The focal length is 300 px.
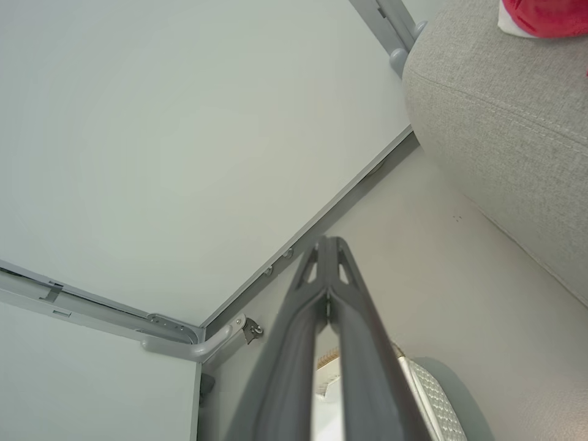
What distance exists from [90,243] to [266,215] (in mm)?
432

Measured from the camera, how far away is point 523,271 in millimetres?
437

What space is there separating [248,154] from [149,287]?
19.37 inches

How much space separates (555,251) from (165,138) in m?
0.667

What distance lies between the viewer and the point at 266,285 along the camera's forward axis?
38.51 inches

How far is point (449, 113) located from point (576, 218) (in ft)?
0.511

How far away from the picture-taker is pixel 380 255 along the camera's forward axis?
0.674 meters

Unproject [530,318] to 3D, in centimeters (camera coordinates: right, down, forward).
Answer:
(34.0, 14.1, 40.2)

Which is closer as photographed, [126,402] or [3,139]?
[3,139]

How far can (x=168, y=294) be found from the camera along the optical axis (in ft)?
2.959

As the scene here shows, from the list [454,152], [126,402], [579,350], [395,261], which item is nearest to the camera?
[454,152]

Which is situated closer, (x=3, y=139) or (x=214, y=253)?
(x=3, y=139)

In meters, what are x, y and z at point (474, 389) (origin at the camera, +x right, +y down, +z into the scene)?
(0.263, 0.247, 0.414)

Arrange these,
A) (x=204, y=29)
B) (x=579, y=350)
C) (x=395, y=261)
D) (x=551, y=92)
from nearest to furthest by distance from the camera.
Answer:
(x=551, y=92)
(x=579, y=350)
(x=204, y=29)
(x=395, y=261)

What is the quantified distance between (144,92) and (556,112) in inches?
25.11

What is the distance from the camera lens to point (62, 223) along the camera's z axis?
719 mm

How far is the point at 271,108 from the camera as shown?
640mm

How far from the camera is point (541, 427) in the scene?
33.9 cm

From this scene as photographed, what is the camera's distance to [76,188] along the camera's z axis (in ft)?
2.222

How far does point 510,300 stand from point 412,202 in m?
0.300

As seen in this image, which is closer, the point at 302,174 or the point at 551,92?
the point at 551,92

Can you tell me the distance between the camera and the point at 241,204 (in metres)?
0.763

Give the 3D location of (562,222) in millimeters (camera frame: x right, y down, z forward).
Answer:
(193, 2, 199)
